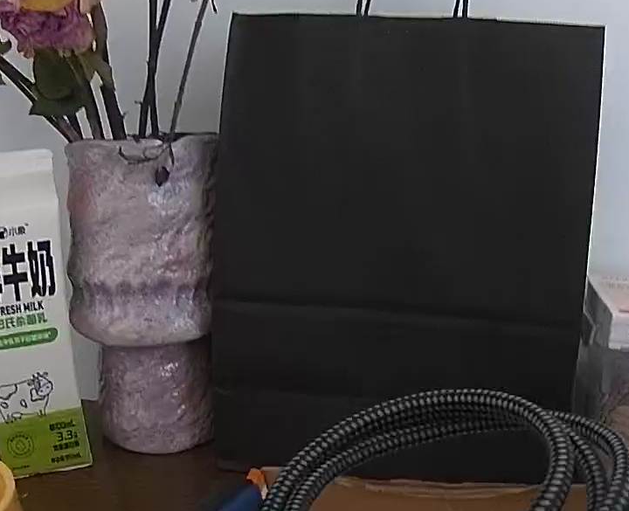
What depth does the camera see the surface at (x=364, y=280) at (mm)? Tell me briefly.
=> Looks like 439mm.
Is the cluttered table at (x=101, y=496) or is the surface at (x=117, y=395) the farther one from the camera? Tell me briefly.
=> The surface at (x=117, y=395) sits farther back.
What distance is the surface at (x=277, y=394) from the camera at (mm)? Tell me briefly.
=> Roughly 461mm.
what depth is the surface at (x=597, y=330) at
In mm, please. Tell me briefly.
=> Estimated at 386mm.
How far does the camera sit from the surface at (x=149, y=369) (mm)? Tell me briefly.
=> Maybe 484mm.
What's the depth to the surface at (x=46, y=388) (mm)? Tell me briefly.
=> 446mm or so.
